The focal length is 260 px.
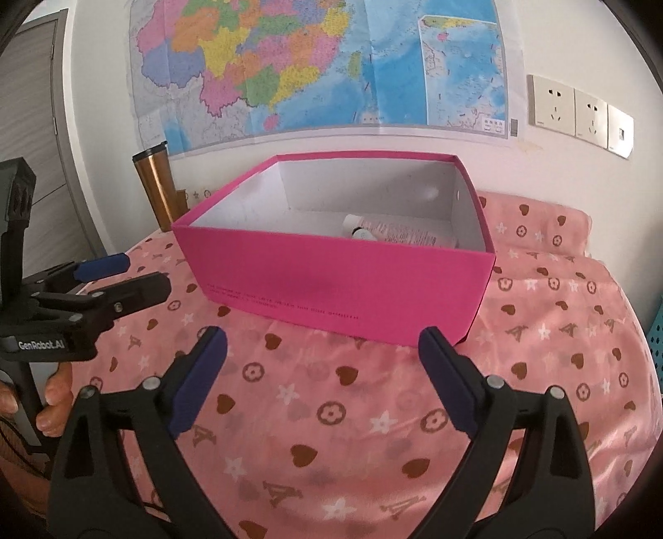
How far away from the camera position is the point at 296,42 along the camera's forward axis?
309 millimetres

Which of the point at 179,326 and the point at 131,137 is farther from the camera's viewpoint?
the point at 131,137

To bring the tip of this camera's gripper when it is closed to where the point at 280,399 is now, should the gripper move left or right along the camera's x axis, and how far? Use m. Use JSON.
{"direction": "left", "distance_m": 0.033}

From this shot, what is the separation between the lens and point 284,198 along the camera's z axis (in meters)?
0.444

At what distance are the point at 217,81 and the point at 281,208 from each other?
0.313 metres

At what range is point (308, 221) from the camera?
0.415 metres

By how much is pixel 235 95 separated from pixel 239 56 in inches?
3.38

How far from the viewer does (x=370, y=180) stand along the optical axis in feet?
1.218

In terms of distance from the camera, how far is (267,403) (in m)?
0.177

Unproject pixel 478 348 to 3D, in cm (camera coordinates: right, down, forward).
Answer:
(13.6, 7.6, 18.2)

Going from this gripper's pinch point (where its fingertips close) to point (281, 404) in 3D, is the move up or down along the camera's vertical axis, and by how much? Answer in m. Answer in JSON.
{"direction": "down", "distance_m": 0.076}

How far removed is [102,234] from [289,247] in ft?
4.782

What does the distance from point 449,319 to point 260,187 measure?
320mm

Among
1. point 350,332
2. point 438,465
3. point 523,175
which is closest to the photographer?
point 438,465

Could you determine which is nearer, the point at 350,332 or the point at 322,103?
the point at 350,332

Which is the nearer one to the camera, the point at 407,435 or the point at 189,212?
the point at 407,435

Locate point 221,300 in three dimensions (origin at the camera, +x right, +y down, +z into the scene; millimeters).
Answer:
(-115, 47, 279)

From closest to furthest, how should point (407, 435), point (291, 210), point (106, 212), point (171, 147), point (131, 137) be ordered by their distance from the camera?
point (407, 435)
point (291, 210)
point (171, 147)
point (131, 137)
point (106, 212)

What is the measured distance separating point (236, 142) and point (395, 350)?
476 millimetres

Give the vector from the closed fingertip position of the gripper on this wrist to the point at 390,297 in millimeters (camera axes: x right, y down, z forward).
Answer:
(49, -10, 50)

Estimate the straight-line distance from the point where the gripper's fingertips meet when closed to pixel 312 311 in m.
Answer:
0.095

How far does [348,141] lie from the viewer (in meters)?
0.387

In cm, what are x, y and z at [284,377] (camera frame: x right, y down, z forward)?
(-3.1, 9.8, 19.7)

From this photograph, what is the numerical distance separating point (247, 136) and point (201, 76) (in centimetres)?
19.5

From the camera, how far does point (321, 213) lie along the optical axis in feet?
1.411

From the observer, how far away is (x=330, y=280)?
19.1 centimetres

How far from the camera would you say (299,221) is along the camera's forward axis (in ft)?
1.373
